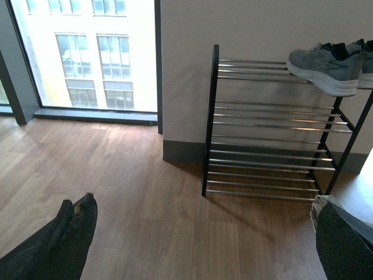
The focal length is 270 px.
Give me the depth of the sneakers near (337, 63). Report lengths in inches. about 24.6 inches
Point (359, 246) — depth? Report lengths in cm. about 7.6 centimetres
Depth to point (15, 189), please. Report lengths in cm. about 100.9 centimetres
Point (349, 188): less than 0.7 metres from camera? no
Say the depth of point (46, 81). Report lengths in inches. about 60.0 inches
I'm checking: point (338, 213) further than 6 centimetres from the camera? yes
